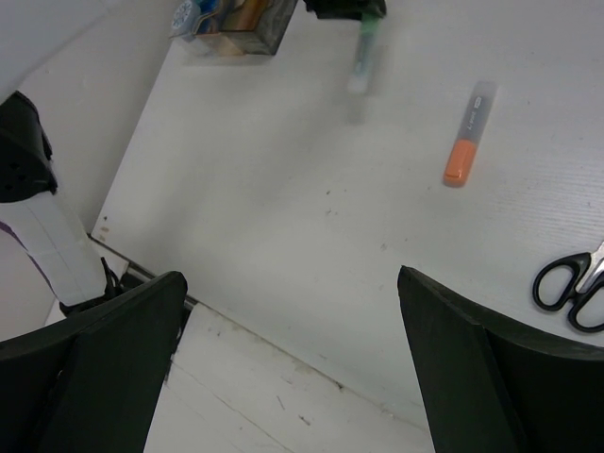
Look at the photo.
Going straight from the point at (392,435) to the scissors seen at (568,281) covers 21.9 cm.
Measured from the camera, the farther of the scissors seen at (568,281) and the point at (204,143) is the point at (204,143).
The camera is separated from the point at (308,372) by 43.4 cm.
Given the point at (240,368) and the point at (392,435), the farther one from the lens is the point at (240,368).
The point at (577,81) sits 36.3 cm from the camera.
